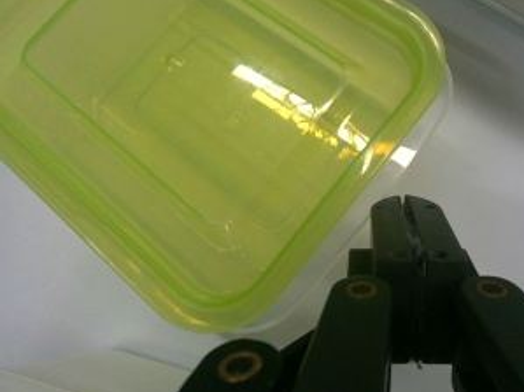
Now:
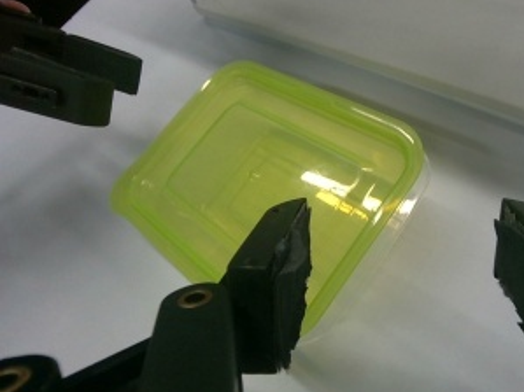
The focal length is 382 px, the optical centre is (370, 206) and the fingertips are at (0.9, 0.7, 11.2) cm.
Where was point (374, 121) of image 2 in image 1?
[376, 2]
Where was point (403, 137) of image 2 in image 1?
[420, 34]
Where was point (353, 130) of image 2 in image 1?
[336, 11]
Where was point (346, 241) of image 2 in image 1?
[318, 180]
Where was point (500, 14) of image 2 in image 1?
out of view
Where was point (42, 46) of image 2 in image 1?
out of view
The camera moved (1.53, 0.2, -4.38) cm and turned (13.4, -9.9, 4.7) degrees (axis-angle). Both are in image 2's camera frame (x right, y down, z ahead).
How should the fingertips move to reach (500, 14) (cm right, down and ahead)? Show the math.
In image 1: out of view, so can't triangulate
Depth by eye ≈ 23.1 cm
Right of the camera = (x - centre x) · depth / focal length = (500 - 370) · 23.1 / 382 = 7.9 cm
Down from the camera = (y - centre y) · depth / focal length = (14 - 206) · 23.1 / 382 = -11.6 cm
From the fingertips = (right, down, depth) - fingertips = (7.9, -11.6, 23.1) - (0.9, 0.7, 11.2) = (7.0, -12.3, 11.9) cm
Between the fingers? no
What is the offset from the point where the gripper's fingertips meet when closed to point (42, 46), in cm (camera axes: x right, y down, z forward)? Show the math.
In image 1: out of view, so can't triangulate
Depth by eye ≈ 21.2 cm
Right of the camera ≈ -18.4 cm
Down from the camera ≈ -9.0 cm
From the fingertips = (right, down, depth) - fingertips = (-18.4, -9.0, 21.2) - (0.9, 0.7, 11.2) = (-19.3, -9.7, 10.0) cm
Between the fingers? no
